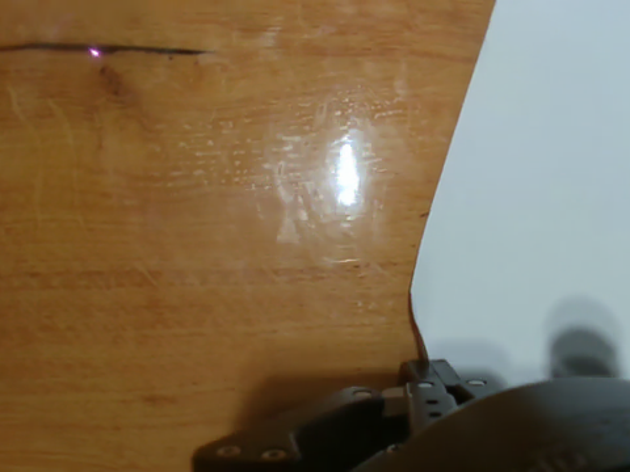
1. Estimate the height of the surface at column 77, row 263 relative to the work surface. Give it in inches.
0.0 inches
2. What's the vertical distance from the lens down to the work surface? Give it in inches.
8.6 inches
